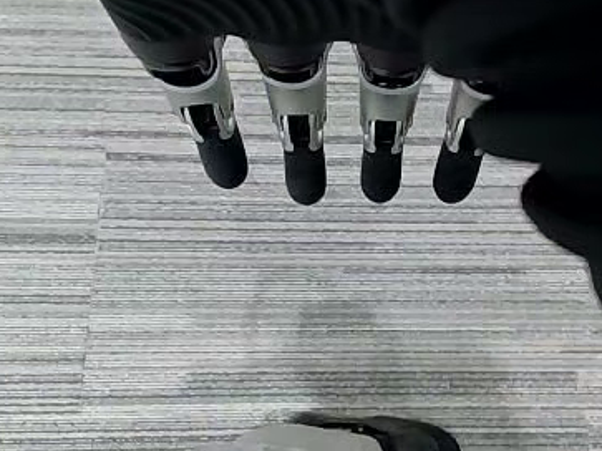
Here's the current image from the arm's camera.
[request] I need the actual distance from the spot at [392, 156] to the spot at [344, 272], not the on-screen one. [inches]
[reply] Estimated: 14.4 in.
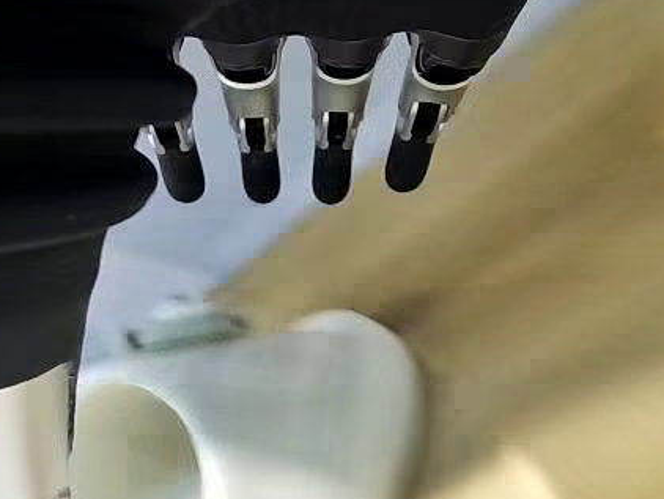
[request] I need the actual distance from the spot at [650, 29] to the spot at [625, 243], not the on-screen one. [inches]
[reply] Estimated: 3.6 in.
